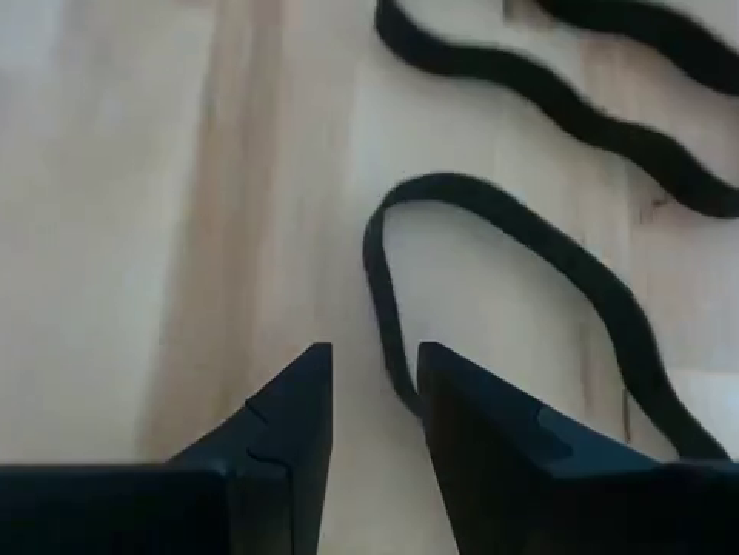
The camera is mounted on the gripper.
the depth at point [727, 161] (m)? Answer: Approximately 0.173 m.
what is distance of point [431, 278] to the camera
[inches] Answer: Point [431, 278] sits about 5.7 in away.
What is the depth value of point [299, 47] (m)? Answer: 0.153 m, roughly.
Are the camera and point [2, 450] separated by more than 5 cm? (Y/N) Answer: Y
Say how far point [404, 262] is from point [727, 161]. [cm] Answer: Looks like 11.8 cm.
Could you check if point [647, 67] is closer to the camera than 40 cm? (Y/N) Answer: Y
